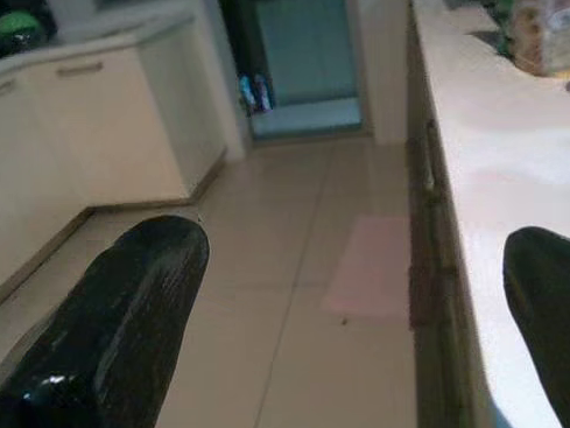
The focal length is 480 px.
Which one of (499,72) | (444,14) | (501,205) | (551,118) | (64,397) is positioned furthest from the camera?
(444,14)

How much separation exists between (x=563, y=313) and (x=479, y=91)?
460 millimetres

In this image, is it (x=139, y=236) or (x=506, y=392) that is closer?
(x=139, y=236)

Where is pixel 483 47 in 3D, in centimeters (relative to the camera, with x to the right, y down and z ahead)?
(26.8, -22.6, 61.7)

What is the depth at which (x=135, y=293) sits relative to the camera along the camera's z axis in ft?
0.234

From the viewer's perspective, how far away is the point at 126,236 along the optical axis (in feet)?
0.288

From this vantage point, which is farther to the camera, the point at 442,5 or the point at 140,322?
the point at 442,5

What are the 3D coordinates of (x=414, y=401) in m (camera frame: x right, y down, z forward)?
(0.274, 0.397, 0.994)

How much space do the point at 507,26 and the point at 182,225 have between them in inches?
22.54

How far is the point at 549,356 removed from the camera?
0.080 meters

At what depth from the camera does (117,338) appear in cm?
6.5

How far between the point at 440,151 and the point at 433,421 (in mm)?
739

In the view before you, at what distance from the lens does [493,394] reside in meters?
0.191

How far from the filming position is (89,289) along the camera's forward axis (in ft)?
0.237

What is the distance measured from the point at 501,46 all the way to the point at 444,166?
0.299 m

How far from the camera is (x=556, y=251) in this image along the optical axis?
0.277 feet

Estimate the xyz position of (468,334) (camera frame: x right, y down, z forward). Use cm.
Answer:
(9.2, 6.1, 23.5)

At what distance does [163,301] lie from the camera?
80mm

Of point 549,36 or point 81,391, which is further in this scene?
point 549,36

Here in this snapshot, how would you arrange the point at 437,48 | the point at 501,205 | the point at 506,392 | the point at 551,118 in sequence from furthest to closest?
the point at 437,48, the point at 551,118, the point at 501,205, the point at 506,392

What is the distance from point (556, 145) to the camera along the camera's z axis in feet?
1.158

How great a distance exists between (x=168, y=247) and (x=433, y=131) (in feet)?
1.417
